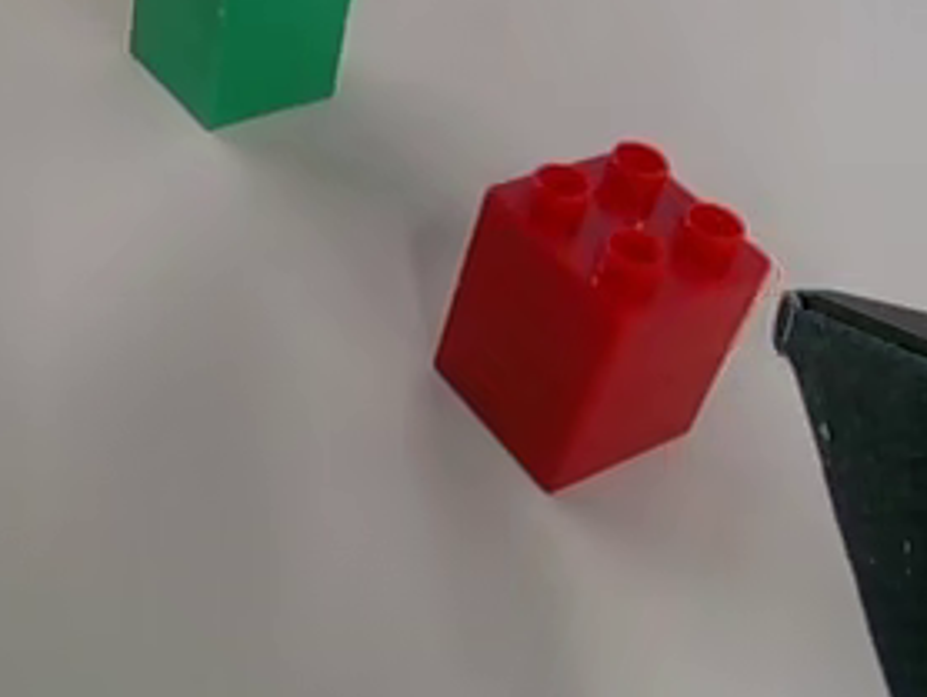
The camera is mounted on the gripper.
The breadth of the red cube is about 2 inches.
